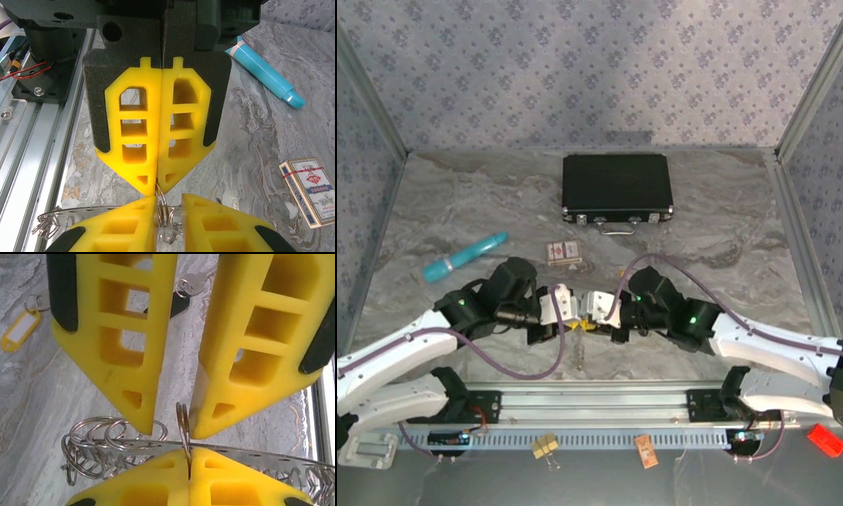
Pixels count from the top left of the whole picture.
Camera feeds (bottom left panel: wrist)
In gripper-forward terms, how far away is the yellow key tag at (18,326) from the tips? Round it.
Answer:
0.21 metres
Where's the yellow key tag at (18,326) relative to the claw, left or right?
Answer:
Left
